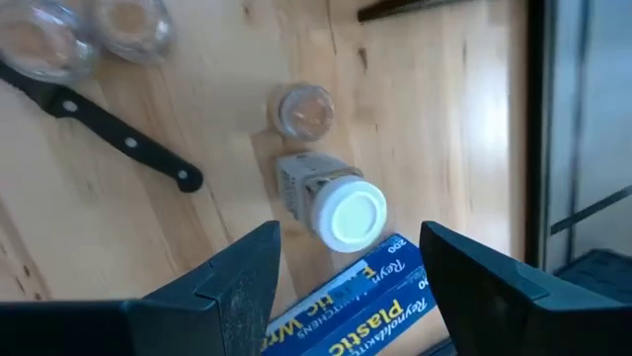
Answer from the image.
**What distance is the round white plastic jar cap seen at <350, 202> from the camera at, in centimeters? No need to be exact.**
18 centimeters

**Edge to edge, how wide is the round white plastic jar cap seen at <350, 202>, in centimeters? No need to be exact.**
4 centimeters

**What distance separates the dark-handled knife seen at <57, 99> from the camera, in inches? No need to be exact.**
8 inches

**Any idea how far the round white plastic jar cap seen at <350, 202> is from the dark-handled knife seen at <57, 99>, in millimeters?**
193 millimeters

